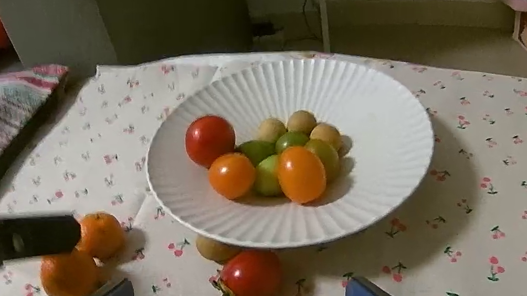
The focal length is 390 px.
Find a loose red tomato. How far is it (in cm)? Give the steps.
Pixel: (251, 280)
Edge pixels: (232, 294), (279, 260)
Size in pixels = sqrt((279 - 232)^2 + (294 - 260)^2) = 58 px
Physical size ≈ 3.4 cm
Distance = focal length * physical size / size in pixels = 390 * 3.4 / 58 = 22.9 cm
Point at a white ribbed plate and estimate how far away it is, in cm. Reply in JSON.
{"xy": [390, 130], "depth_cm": 27.5}
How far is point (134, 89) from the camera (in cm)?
45.7
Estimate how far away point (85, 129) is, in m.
0.425
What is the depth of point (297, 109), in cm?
33.4
